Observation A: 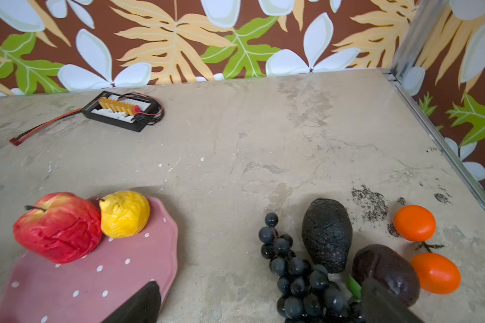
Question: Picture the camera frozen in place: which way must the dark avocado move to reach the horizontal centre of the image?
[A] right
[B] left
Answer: [B]

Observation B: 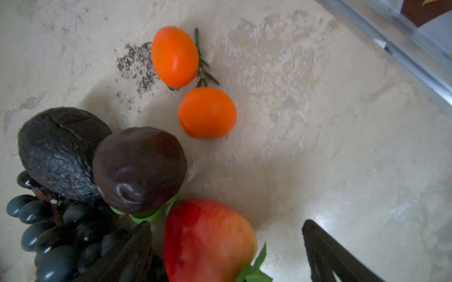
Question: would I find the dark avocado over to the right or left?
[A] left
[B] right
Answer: [A]

